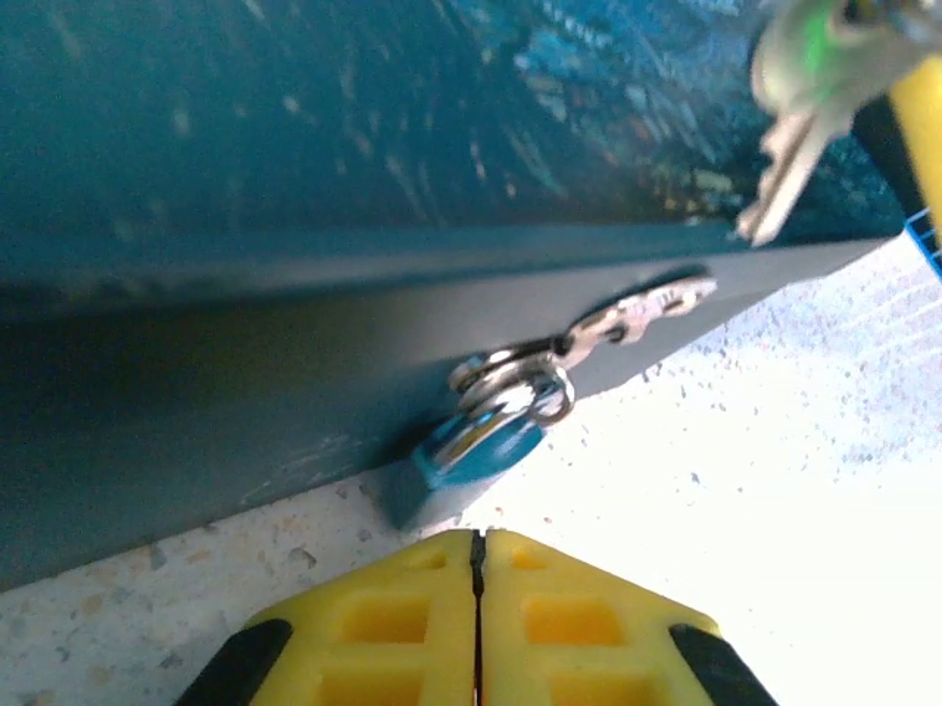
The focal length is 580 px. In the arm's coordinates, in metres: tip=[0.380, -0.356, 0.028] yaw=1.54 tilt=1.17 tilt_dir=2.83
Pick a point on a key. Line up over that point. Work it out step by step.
Key: at (788, 168)
Spot straight below the gripper: (433, 580)
Offset right in the image ≈ -0.004 m
Offset up in the image ≈ 0.027 m
Image right, in the arm's axes = (cos(yaw), sin(yaw)) = (cos(1.54), sin(1.54)) = (0.031, 1.000)
Image up, in the arm's axes = (-sin(yaw), cos(yaw)) = (-1.000, 0.031)
Move = offset right * image right + offset up * image up = -0.004 * (0.031, 1.000) + 0.027 * (-1.000, 0.031) = (-0.027, -0.003) m
Goal = tip + move = (0.380, -0.356) + (-0.027, -0.003) = (0.353, -0.359) m
Distance to move = sqrt((-0.027)^2 + (-0.003)^2) = 0.027 m
Lined up to begin with (within 0.02 m)? 0.027 >= 0.02, so no
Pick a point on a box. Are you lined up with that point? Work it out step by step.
Box: at (296, 221)
Spot straight below the gripper: (433, 580)
Offset right in the image ≈ -0.049 m
Offset up in the image ≈ 0.003 m
Image right, in the arm's axes = (cos(yaw), sin(yaw)) = (cos(1.54), sin(1.54)) = (0.031, 1.000)
Image up, in the arm's axes = (-sin(yaw), cos(yaw)) = (-1.000, 0.031)
Move = offset right * image right + offset up * image up = -0.049 * (0.031, 1.000) + 0.003 * (-1.000, 0.031) = (-0.005, -0.049) m
Goal = tip + move = (0.380, -0.356) + (-0.005, -0.049) = (0.375, -0.405) m
Distance to move = sqrt((-0.005)^2 + (-0.049)^2) = 0.049 m
Lined up (within 0.02 m)? 0.049 >= 0.02, so no
